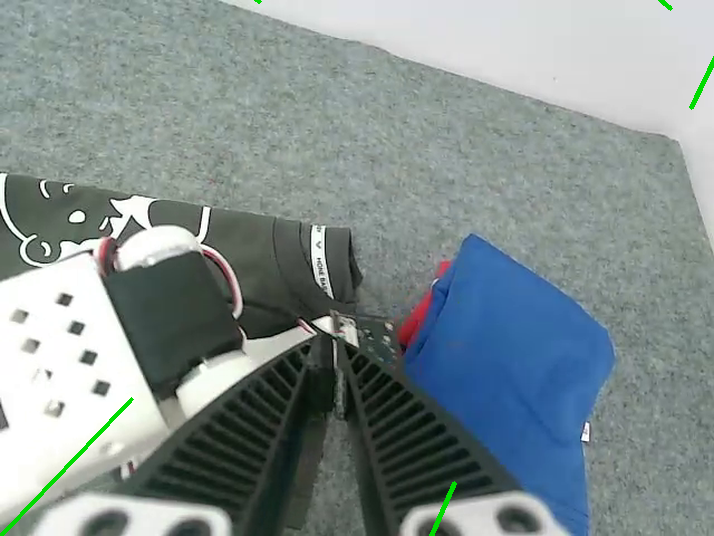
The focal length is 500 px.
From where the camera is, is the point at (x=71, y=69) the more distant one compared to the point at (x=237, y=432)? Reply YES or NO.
YES.
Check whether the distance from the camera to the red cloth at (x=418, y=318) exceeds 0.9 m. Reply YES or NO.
NO.
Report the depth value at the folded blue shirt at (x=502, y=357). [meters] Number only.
0.34
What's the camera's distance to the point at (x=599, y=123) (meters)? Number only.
0.58
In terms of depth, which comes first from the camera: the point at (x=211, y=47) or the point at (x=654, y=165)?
point at (x=211, y=47)
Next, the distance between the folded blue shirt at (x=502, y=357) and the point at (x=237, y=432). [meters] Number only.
0.28
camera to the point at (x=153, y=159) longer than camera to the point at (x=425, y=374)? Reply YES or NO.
YES.
